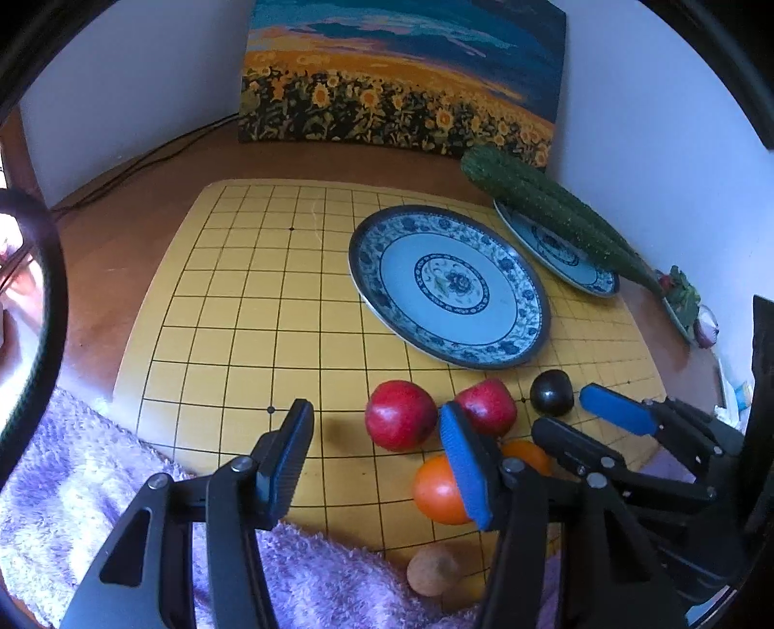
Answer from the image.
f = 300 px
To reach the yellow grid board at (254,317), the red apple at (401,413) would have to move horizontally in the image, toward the left.
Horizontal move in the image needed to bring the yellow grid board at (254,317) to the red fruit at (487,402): right.
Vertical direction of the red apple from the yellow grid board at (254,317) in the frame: down
